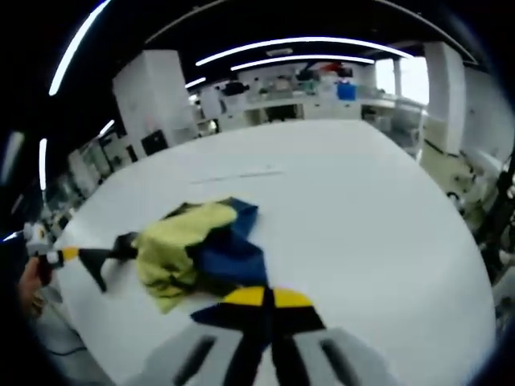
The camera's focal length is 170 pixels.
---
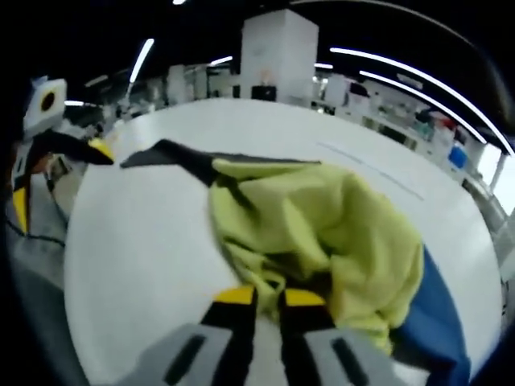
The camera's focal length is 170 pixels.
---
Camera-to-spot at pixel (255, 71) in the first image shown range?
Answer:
About 4.61 meters
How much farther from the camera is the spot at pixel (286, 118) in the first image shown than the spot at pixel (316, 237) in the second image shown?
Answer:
2.83 meters
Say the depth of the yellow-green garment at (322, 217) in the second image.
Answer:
About 0.09 meters
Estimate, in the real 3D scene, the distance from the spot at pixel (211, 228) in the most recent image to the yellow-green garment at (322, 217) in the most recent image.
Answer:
About 0.12 meters
